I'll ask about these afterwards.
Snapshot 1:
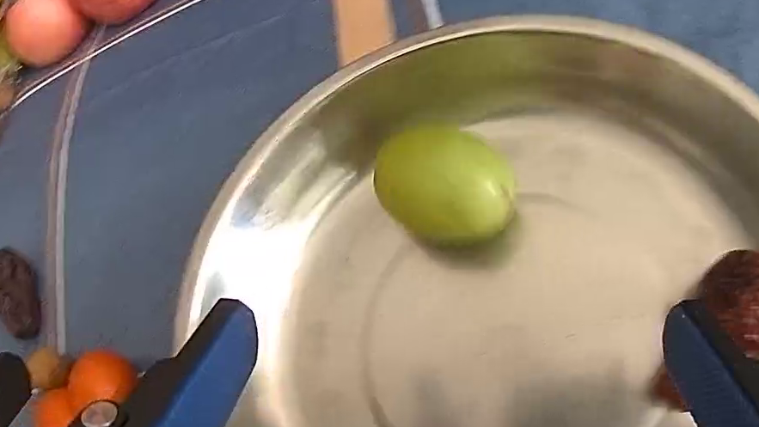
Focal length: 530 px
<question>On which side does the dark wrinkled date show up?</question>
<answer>Right.</answer>
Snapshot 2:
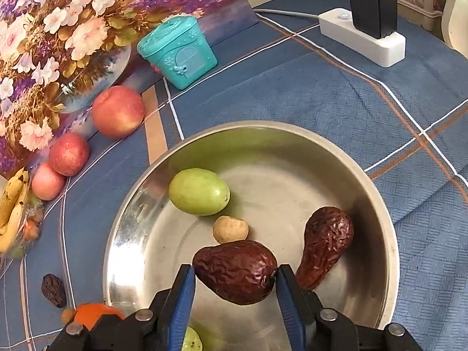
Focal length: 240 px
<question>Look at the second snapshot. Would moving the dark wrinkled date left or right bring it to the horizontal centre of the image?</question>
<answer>Right.</answer>
